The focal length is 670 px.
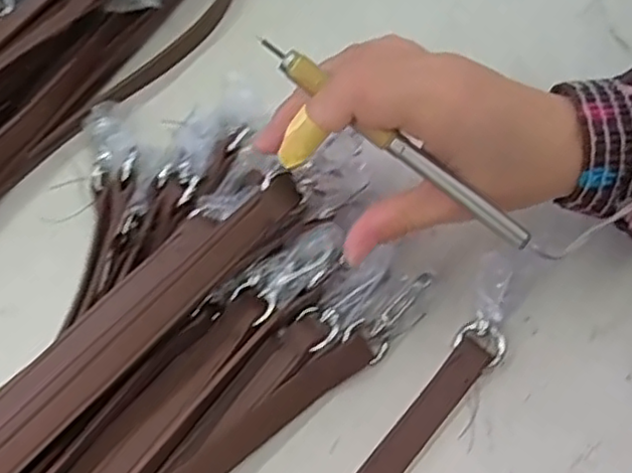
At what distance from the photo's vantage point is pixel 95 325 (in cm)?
32.6

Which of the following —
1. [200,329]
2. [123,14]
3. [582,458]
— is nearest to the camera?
[582,458]

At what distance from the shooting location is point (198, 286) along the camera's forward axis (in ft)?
1.058

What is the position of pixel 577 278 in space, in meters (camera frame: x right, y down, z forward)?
(0.128, 0.021, 0.320)

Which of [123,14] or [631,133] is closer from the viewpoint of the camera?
[631,133]

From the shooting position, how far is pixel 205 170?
340 mm

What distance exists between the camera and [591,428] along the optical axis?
11.44 inches

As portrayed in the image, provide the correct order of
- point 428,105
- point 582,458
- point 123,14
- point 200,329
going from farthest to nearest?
point 123,14
point 200,329
point 582,458
point 428,105

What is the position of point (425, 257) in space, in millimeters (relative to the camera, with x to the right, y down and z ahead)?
(54, 10, 327)

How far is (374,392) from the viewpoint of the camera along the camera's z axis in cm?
30.8

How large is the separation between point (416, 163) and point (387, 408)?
0.372 feet

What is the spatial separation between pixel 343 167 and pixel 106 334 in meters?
0.136

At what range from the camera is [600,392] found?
0.975 ft

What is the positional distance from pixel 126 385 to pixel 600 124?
24.3 centimetres

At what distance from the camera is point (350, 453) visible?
0.299m

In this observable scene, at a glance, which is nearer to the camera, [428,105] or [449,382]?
[428,105]

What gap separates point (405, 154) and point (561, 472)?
152 millimetres

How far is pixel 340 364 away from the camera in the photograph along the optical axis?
0.311 meters

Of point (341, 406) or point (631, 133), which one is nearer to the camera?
point (631, 133)

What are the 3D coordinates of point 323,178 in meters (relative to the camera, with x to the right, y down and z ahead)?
(0.004, -0.028, 0.318)

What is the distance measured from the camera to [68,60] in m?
0.393

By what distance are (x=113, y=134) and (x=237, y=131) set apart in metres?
0.076

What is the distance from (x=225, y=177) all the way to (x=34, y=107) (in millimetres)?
129
